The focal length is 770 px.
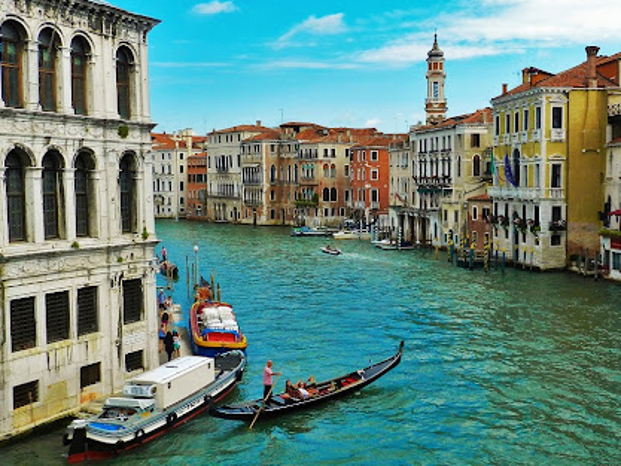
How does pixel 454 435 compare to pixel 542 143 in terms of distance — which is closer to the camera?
pixel 454 435

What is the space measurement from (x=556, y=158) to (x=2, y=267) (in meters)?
33.6

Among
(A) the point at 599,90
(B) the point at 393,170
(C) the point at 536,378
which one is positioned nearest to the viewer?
(C) the point at 536,378

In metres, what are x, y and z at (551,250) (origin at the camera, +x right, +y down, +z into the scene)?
(13.64, 1.01, 42.78)

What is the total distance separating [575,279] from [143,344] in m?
27.0

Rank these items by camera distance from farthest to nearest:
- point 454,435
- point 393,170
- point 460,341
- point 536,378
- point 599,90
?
1. point 393,170
2. point 599,90
3. point 460,341
4. point 536,378
5. point 454,435

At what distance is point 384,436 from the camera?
17492 millimetres

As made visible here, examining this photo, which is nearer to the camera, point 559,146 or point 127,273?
point 127,273

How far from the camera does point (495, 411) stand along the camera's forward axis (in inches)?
745

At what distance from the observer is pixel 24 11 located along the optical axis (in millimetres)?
16507

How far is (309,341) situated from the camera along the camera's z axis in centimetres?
2691

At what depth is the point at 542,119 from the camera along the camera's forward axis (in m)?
42.6

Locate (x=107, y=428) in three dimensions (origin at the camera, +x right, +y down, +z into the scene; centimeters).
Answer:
(-414, 400, 1611)

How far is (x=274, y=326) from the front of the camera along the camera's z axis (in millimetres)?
29648

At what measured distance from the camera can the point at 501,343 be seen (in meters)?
26.0

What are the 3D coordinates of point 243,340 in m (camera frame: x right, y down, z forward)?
(-2.11, 3.41, 24.67)

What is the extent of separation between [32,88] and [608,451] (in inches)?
569

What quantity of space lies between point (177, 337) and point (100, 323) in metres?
7.41

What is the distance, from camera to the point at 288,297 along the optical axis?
36.6 metres

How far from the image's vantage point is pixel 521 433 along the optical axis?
17.3 metres

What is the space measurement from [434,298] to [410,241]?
2791 cm

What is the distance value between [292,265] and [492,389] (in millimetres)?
29532
